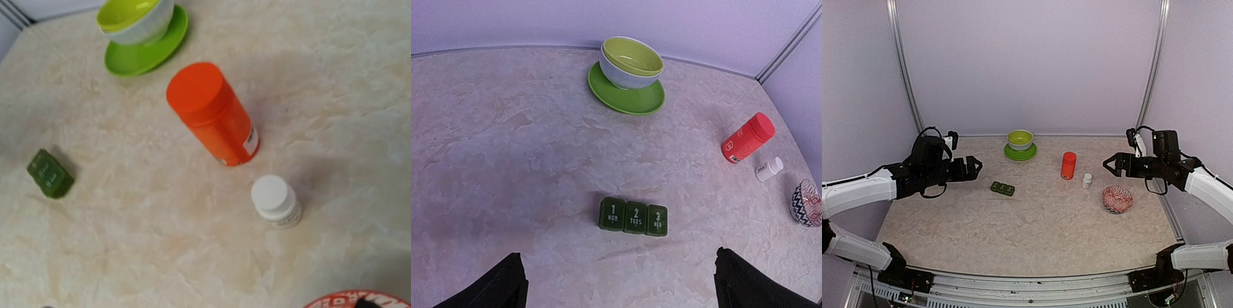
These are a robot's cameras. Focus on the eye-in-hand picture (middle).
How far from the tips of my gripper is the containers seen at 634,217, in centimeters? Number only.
18.0
